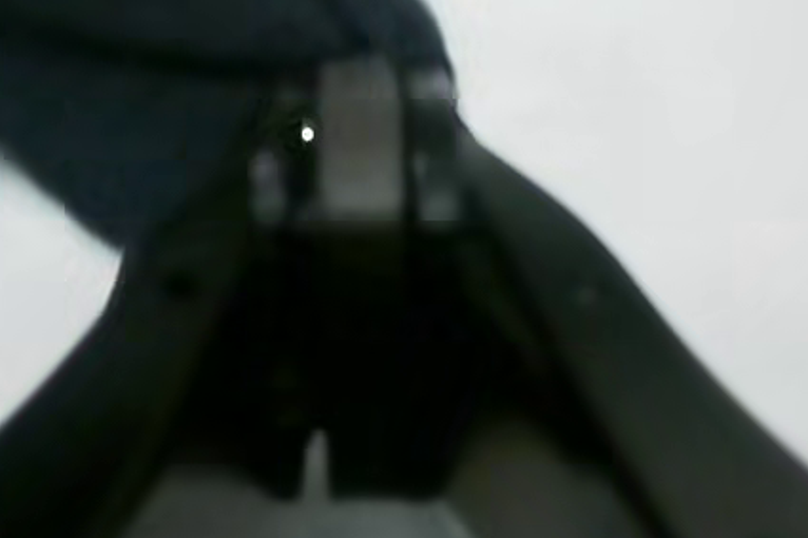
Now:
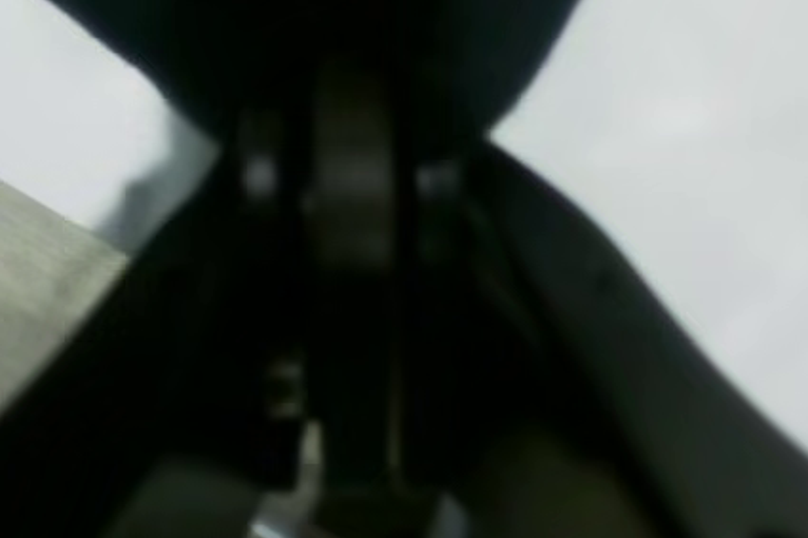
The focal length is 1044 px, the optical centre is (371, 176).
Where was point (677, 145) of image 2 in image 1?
out of view
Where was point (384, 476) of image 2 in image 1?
on the gripper
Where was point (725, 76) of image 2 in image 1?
out of view
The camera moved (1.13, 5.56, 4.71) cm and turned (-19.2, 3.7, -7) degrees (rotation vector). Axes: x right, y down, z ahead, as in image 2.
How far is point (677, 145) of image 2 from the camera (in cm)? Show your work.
Same point in image 1: out of view, so can't triangulate
Depth by eye: about 29.1 cm
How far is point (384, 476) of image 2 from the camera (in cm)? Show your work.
Same point in image 1: it moves with the camera, so can't triangulate
Depth by eye: about 10.3 cm
